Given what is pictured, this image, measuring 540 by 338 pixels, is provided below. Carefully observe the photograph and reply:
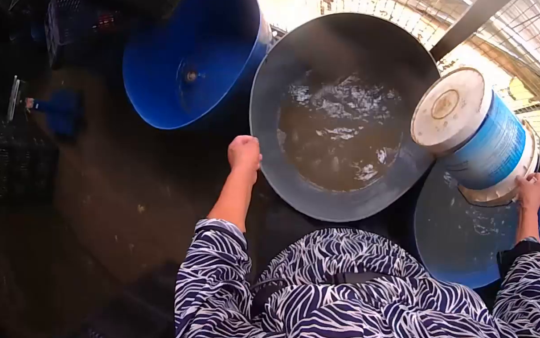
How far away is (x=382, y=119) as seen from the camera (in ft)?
3.339

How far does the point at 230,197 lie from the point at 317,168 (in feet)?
2.327

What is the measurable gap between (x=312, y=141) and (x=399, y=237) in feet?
1.752

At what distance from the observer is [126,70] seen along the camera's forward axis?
905 millimetres

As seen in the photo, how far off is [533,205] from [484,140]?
17.8 centimetres

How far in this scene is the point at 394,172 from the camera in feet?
3.248

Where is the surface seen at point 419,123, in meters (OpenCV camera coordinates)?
(0.352, -0.109, 0.571)

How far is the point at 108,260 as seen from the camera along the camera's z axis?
1411 millimetres

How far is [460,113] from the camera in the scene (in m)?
0.443

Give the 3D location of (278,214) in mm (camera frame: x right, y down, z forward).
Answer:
(21, 123, 735)

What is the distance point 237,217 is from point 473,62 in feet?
6.505

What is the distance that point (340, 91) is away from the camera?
40.82 inches

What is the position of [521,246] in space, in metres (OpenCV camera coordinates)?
(0.432, 0.147, 0.311)

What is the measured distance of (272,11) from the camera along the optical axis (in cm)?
110.6

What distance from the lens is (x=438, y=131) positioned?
48.7cm

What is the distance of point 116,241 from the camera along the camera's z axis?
1.363 metres
